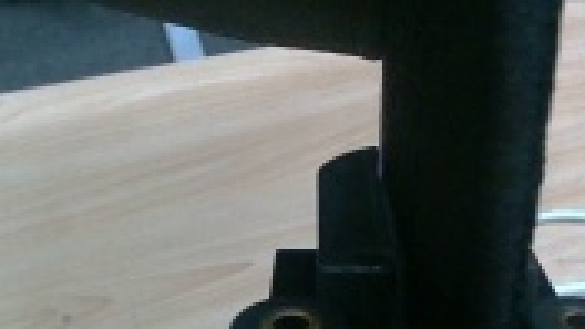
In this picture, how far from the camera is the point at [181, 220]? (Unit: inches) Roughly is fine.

It's 15 in away.

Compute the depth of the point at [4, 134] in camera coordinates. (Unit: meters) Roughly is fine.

0.44 m.

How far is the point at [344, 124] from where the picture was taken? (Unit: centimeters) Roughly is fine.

The camera is 45 cm from the point at [344, 124].

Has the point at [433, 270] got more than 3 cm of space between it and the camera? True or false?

true

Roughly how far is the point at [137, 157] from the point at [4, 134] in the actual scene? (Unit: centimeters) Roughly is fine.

Somewhere around 8 cm.

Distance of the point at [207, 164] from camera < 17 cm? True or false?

false

